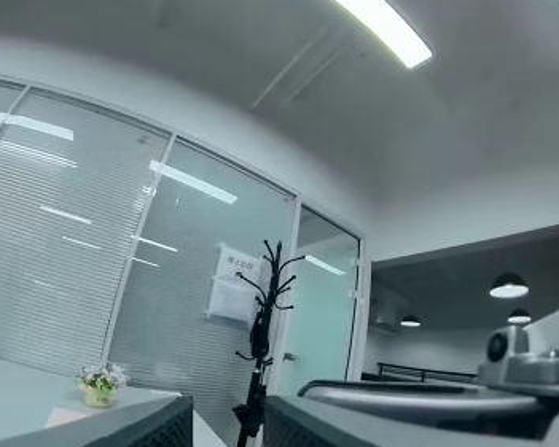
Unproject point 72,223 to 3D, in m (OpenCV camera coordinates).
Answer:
(-1.083, -0.051, 0.994)

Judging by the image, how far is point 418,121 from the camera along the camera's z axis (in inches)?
99.94

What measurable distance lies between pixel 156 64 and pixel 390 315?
5.649 meters

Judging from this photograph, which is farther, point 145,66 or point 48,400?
point 145,66

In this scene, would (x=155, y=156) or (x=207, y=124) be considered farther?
(x=207, y=124)

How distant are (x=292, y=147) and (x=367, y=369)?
6211 mm

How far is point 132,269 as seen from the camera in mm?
1123

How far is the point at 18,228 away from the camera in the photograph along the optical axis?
0.802 metres

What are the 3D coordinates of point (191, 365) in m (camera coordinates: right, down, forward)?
(-0.480, 0.801, 1.135)

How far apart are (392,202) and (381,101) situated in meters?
1.070

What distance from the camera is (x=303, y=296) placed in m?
1.809

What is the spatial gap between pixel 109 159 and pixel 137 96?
58.3cm

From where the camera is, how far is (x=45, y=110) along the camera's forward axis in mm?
1054

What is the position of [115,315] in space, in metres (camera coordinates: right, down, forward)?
(-0.829, 0.450, 0.970)

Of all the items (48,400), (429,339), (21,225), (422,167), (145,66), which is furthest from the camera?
(429,339)

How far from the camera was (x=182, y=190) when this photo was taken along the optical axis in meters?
1.455

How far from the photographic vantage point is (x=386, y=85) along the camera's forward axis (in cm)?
231.4

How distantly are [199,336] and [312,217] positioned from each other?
1372 millimetres

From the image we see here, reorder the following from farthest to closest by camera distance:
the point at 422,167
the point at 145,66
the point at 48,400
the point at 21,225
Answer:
1. the point at 422,167
2. the point at 145,66
3. the point at 21,225
4. the point at 48,400

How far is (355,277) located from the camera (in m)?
2.275

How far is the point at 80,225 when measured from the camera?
3.342ft

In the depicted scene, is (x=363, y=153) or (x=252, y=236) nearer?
(x=252, y=236)

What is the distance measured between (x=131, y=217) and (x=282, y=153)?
4.480 ft
